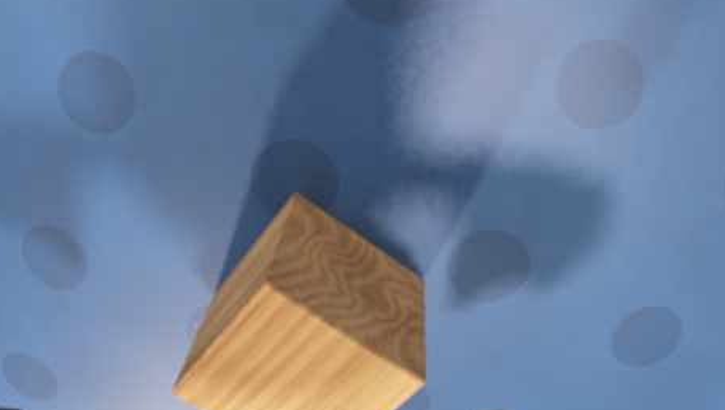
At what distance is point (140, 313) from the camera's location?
0.169m

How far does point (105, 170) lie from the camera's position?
0.495ft

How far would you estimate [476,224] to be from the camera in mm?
151

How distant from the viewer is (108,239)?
0.523ft

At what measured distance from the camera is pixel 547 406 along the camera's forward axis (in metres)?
0.175

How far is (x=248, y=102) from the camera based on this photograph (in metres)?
0.141

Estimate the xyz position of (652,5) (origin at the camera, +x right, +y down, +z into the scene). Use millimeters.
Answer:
(60, -40, 126)

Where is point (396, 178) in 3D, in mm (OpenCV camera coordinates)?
(7, -6, 147)

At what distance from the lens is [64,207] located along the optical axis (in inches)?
6.15

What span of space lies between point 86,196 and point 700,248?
150mm

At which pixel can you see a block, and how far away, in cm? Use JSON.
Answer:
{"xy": [309, 340], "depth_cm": 12.3}

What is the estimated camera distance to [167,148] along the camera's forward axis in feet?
0.483
